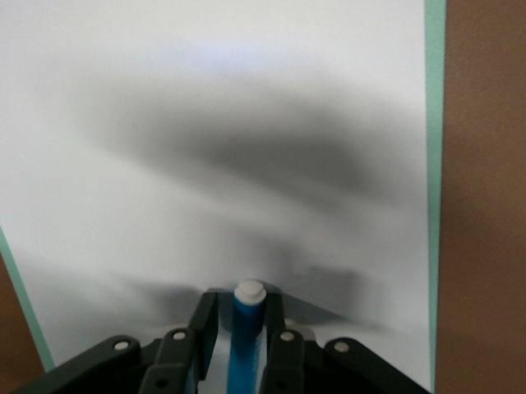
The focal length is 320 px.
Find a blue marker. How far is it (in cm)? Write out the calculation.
Location: (249, 295)
Opposite edges: (232, 336), (260, 338)
Size in the image = √((260 − 232)² + (338 − 336)²) = 28 px
Physical size ≈ 1.4 cm
Distance = focal length × physical size ÷ size in the image = 320 × 1.4 ÷ 28 = 16.0 cm
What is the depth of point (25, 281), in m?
0.172
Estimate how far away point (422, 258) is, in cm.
14.6
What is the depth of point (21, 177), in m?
0.155
